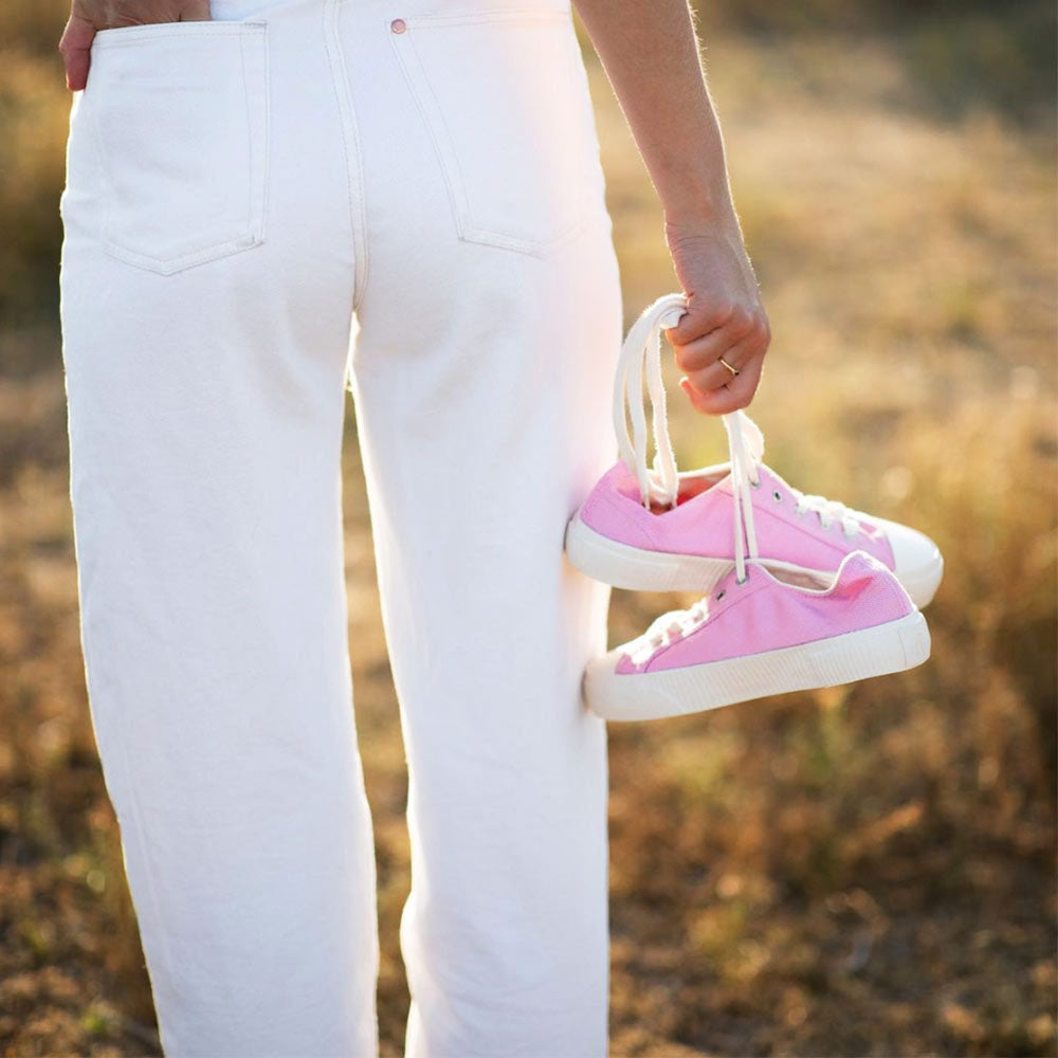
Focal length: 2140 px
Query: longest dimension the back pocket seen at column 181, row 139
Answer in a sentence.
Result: In real life, the back pocket seen at column 181, row 139 is about 16 centimetres long.
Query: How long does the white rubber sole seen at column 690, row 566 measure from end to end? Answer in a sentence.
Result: Along its longest axis, the white rubber sole seen at column 690, row 566 measures 27 centimetres.
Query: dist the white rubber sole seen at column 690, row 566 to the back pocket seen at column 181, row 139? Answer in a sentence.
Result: The estimated distance from the back pocket seen at column 181, row 139 to the white rubber sole seen at column 690, row 566 is 50 centimetres.
